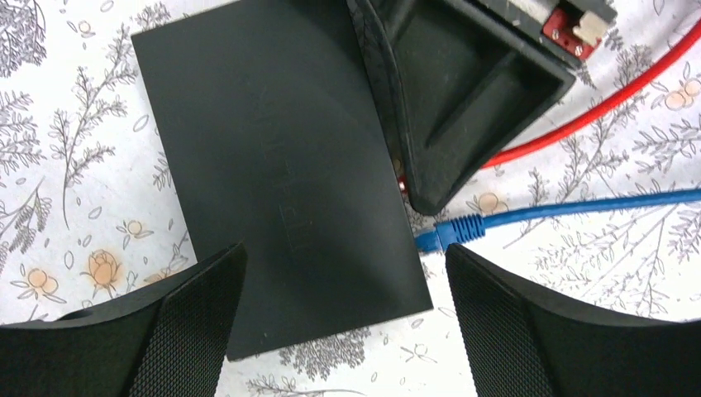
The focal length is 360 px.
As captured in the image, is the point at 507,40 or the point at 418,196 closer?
the point at 507,40

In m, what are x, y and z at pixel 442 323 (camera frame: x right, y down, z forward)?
(0.048, 0.065, 0.190)

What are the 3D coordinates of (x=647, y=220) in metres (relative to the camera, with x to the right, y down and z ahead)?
(0.153, 0.009, 0.182)

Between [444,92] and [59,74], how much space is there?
7.95 inches

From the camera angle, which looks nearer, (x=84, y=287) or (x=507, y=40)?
(x=507, y=40)

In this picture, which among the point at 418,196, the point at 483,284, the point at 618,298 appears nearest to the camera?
the point at 483,284

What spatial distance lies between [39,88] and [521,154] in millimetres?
256

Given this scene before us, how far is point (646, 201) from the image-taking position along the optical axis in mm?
169

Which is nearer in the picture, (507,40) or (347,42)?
(507,40)

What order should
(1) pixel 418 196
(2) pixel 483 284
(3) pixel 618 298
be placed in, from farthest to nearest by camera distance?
(3) pixel 618 298
(1) pixel 418 196
(2) pixel 483 284

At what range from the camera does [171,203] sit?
19.1cm

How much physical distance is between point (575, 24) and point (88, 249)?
0.809ft

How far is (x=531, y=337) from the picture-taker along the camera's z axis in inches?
3.14

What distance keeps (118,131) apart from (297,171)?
0.11 metres

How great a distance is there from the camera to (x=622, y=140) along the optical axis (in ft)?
0.59

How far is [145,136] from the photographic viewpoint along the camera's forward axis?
0.19 metres

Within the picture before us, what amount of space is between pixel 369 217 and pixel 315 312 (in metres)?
0.05

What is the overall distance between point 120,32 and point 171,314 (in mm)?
173

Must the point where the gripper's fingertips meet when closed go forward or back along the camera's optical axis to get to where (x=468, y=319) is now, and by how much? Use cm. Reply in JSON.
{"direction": "back", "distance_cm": 2.7}

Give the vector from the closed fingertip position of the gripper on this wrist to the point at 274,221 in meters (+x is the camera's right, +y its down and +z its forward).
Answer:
(-0.033, -0.010, 0.015)

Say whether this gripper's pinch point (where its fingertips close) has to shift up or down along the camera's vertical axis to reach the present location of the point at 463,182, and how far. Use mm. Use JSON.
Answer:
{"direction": "up", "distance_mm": 27}

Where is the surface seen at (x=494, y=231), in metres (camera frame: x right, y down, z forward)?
(0.074, 0.015, 0.185)

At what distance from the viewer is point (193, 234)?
16.6cm

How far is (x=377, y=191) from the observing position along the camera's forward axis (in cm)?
16.1

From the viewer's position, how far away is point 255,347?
16.7 centimetres

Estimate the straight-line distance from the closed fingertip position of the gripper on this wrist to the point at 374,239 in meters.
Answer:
0.02

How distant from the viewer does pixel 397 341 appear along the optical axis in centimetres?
19.1
